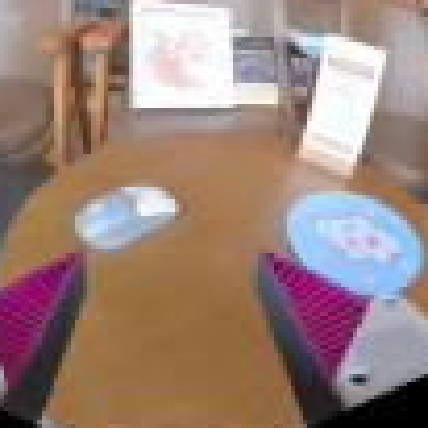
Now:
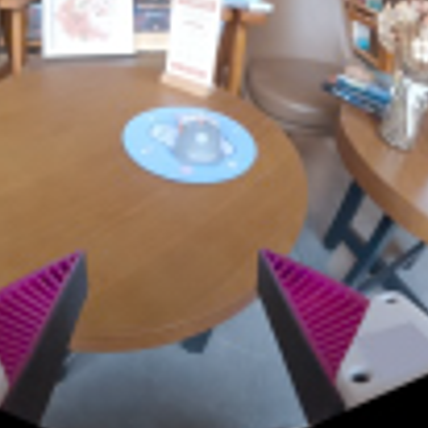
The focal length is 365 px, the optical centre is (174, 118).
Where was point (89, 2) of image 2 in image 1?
[183, 45]
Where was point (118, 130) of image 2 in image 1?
[279, 228]
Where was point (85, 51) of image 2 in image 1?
[179, 103]
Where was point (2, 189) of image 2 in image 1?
[155, 323]
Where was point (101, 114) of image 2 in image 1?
[248, 202]
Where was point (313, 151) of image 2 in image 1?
hidden
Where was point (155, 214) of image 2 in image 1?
hidden
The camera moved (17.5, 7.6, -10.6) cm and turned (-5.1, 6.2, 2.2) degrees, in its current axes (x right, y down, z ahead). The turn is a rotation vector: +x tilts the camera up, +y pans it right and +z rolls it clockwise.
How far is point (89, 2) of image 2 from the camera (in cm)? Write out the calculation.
In image 1: (183, 45)
Lens distortion: too large to triangulate
Depth by eye ≈ 106.5 cm
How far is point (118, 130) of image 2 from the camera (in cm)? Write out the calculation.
In image 1: (279, 228)
Lens distortion: too large to triangulate
Depth by eye ≈ 56.6 cm
